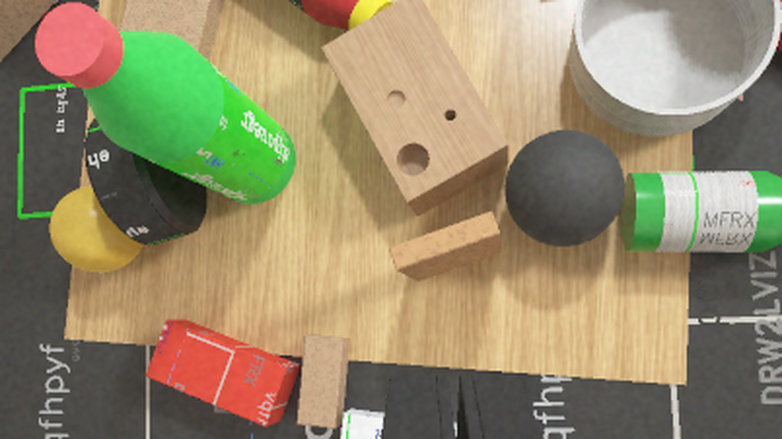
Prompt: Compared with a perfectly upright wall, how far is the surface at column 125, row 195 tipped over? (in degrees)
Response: 58°

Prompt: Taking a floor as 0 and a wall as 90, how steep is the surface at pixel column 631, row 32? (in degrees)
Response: 0°

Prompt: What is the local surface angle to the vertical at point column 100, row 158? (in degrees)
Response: 89°

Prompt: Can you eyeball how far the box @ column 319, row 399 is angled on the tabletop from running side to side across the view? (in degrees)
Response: 85°

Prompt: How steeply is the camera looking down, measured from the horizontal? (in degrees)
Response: 76°

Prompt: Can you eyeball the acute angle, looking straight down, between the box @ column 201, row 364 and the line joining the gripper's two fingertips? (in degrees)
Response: 20°

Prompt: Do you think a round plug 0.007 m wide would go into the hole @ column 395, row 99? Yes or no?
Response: yes

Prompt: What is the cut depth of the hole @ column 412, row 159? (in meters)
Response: 0.012 m

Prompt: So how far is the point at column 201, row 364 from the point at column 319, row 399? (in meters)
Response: 0.078 m

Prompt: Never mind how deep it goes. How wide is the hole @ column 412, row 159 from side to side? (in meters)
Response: 0.019 m

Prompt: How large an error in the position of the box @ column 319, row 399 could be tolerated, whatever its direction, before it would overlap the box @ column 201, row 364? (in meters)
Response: 0.007 m

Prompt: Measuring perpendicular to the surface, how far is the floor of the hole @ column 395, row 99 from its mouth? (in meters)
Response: 0.003 m

